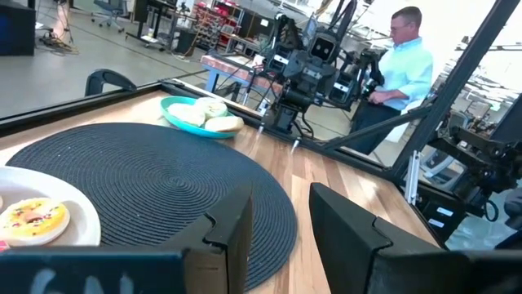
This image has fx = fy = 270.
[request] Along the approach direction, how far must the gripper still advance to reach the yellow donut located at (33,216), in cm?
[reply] 9.6 cm
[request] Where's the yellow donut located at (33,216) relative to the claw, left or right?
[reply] left
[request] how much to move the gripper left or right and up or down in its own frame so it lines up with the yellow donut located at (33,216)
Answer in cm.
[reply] left: 21.0 cm and down: 7.7 cm
